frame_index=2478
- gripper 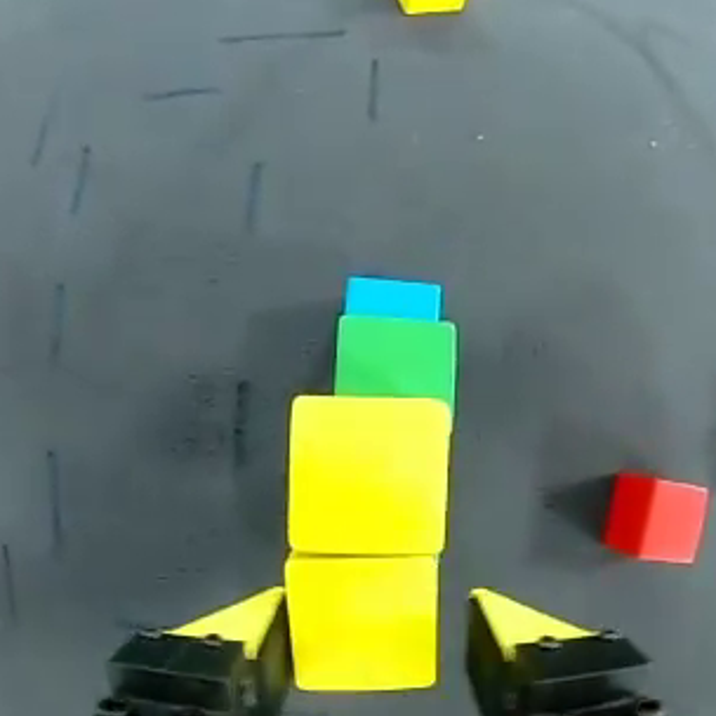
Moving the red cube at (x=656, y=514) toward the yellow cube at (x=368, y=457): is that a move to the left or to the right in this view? left
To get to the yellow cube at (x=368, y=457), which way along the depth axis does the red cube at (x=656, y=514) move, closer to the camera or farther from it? closer
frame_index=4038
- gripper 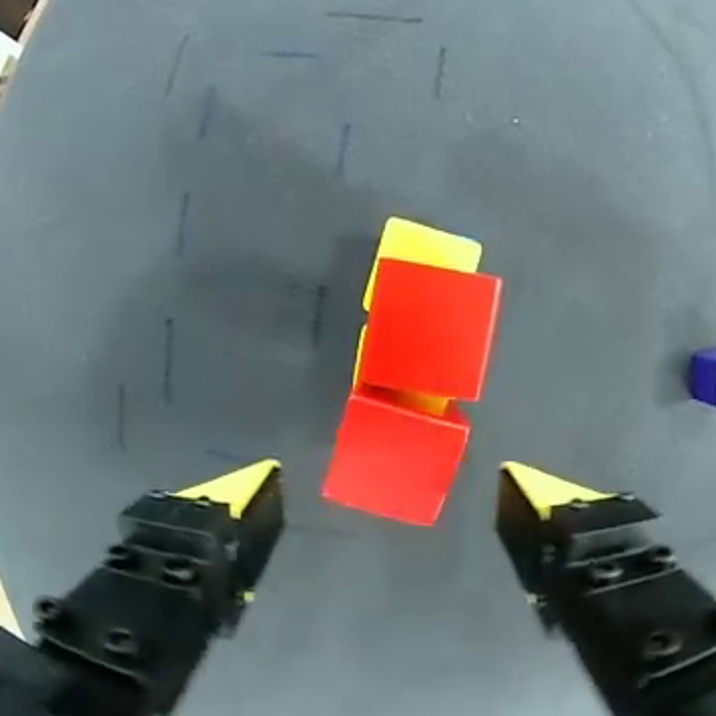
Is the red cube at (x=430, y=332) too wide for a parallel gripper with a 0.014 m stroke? yes
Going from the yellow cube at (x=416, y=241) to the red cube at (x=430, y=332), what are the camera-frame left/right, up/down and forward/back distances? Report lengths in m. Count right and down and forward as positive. 0.001, 0.026, -0.032
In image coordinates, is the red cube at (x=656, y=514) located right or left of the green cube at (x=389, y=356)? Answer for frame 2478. right
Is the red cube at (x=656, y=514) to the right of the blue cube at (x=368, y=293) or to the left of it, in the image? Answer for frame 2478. right
